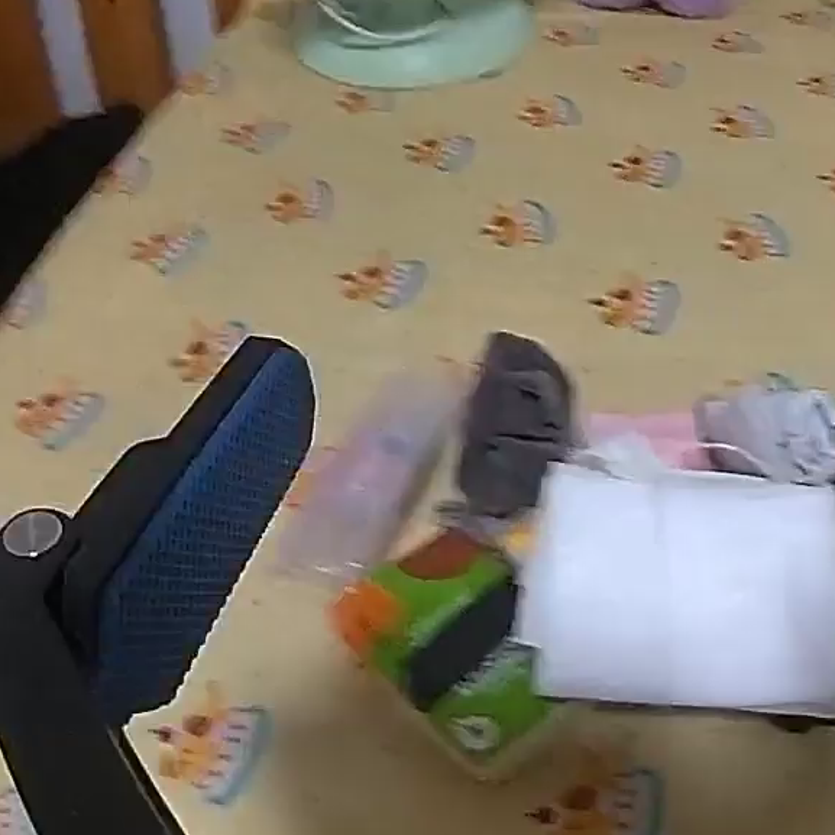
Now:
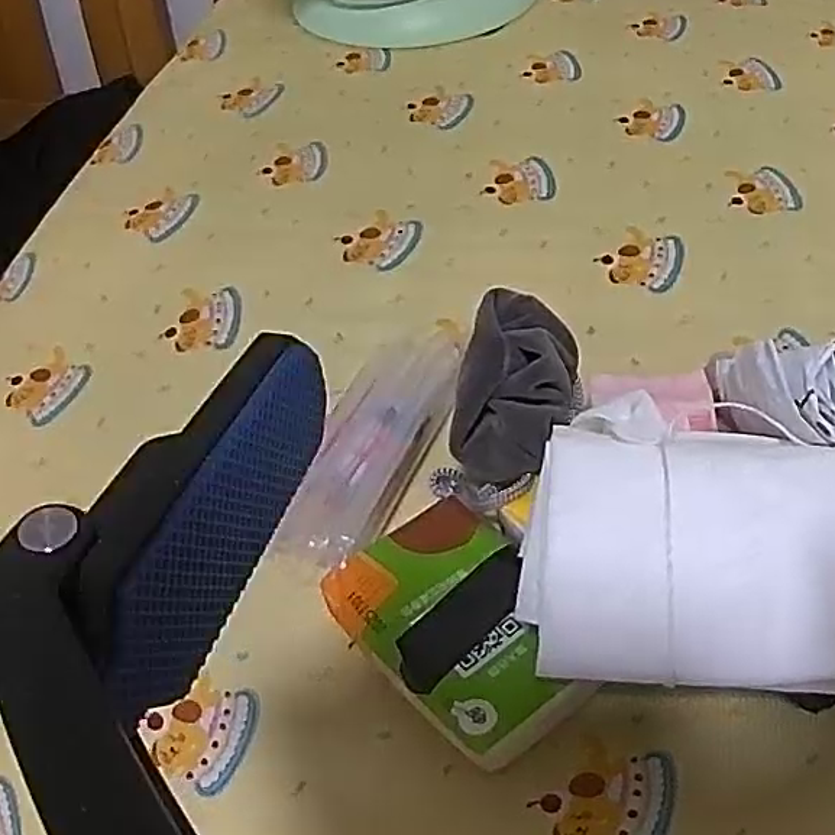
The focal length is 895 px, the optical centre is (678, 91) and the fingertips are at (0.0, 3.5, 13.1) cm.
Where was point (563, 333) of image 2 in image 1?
[561, 375]
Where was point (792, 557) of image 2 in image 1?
[776, 587]
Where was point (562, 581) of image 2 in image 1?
[559, 606]
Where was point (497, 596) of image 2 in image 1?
[497, 620]
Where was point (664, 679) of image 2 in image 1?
[656, 699]
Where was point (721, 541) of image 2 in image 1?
[709, 571]
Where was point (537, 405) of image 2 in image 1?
[536, 443]
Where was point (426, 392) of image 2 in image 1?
[429, 427]
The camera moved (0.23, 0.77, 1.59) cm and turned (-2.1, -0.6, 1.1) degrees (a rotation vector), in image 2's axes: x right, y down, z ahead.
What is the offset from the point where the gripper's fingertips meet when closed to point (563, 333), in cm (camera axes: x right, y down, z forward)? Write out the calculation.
Same point in image 1: (561, 375)
Lens distortion: too large to triangulate
Estimated depth ≈ 27.1 cm
Right of the camera ≈ -3.6 cm
Down from the camera ≈ 7.6 cm
From the fingertips = (right, down, depth) − fingertips = (-3.6, 7.6, 27.1) − (0.0, 3.5, 13.1) = (-3.6, 4.1, 14.0) cm
If I closed now, would that point be between the fingertips? no
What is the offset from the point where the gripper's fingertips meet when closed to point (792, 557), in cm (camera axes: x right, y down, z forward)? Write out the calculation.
Same point in image 1: (776, 587)
Lens distortion: too large to triangulate
Estimated depth ≈ 20.1 cm
Right of the camera ≈ 2.9 cm
Down from the camera ≈ 11.7 cm
From the fingertips = (right, down, depth) − fingertips = (2.9, 11.7, 20.1) − (0.0, 3.5, 13.1) = (2.9, 8.2, 7.0) cm
If I closed now, would that point be between the fingertips? no
